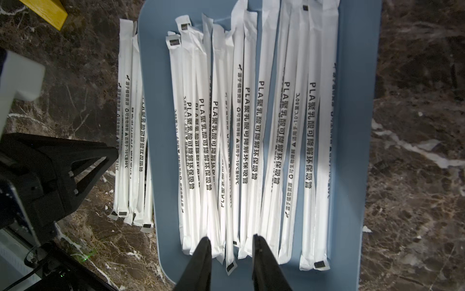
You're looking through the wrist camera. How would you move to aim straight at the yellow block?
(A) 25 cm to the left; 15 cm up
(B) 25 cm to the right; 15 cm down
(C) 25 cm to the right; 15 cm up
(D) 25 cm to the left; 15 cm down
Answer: (A) 25 cm to the left; 15 cm up
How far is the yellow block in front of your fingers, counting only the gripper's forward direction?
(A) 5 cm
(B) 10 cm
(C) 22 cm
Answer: (C) 22 cm
